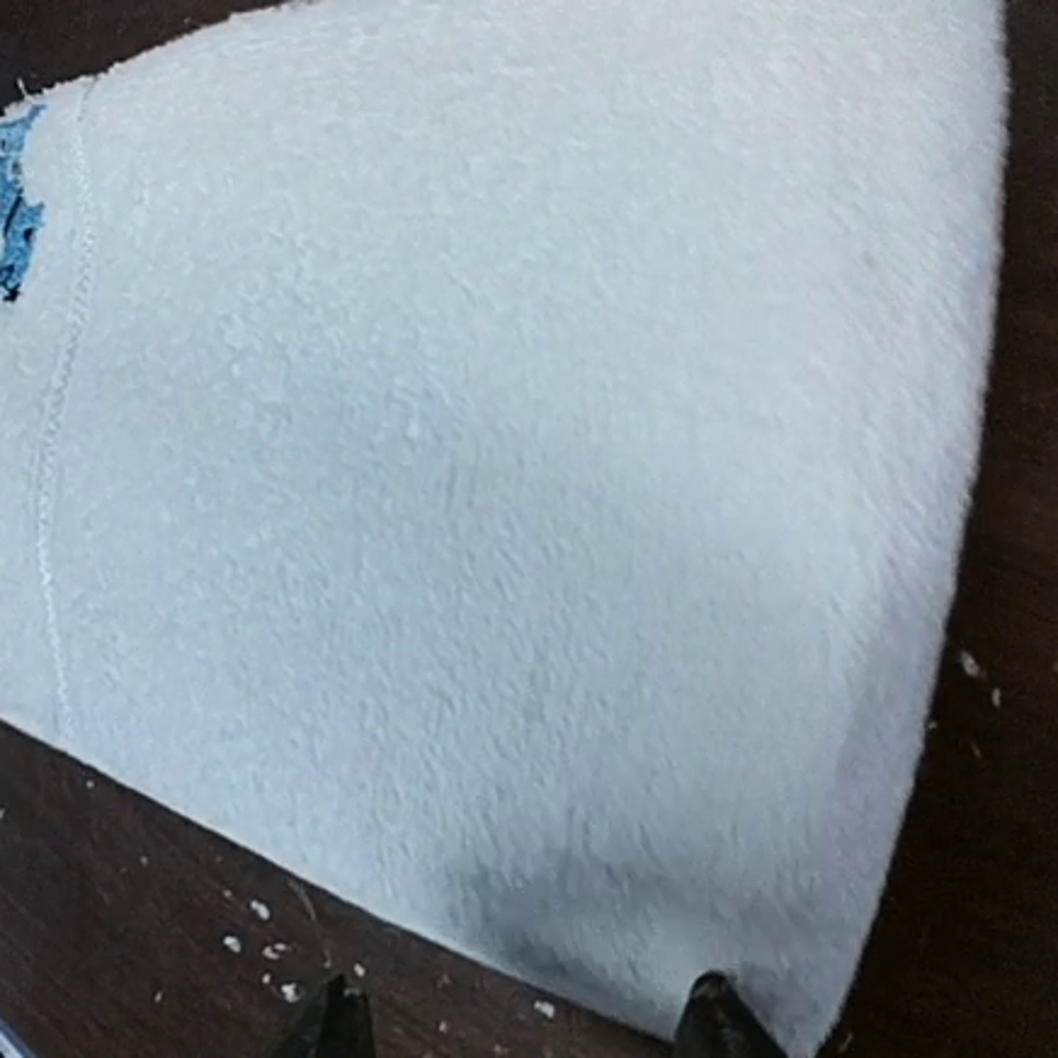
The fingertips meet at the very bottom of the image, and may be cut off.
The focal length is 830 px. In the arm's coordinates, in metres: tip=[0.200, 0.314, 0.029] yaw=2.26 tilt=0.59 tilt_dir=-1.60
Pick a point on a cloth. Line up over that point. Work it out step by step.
Cloth: pixel (416, 435)
Where the gripper would land: (573, 961)
Error right in the image: about -0.021 m
Error up in the image: about 0.073 m
Image right, in the arm's axes = (cos(yaw), sin(yaw)) = (cos(2.26), sin(2.26)) = (-0.636, 0.772)
Image up, in the arm's axes = (-sin(yaw), cos(yaw)) = (-0.772, -0.636)
Move = error right * image right + error up * image up = -0.021 * (-0.636, 0.772) + 0.073 * (-0.772, -0.636) = (-0.043, -0.063) m
Target = tip + move = (0.200, 0.314) + (-0.043, -0.063) = (0.157, 0.251) m
Distance to move = sqrt((-0.043)^2 + (-0.063)^2) = 0.076 m
Lined up to begin with (within 0.02 m)? 0.076 >= 0.02, so no
